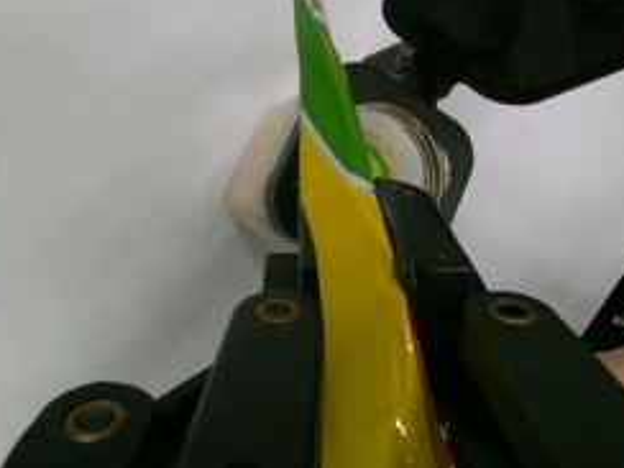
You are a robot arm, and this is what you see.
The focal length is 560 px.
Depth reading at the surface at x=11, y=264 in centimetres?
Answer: 24.1
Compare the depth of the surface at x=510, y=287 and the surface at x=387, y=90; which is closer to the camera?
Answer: surface at x=387, y=90
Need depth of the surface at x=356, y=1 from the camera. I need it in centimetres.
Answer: 29.6
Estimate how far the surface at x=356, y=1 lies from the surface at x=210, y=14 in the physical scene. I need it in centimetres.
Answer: 8.1
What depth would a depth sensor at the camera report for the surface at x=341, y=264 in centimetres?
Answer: 9.2
